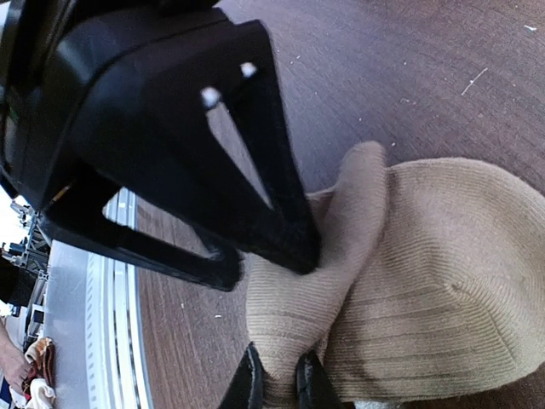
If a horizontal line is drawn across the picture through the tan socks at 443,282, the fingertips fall below it.
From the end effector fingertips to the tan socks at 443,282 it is 2.3 inches.
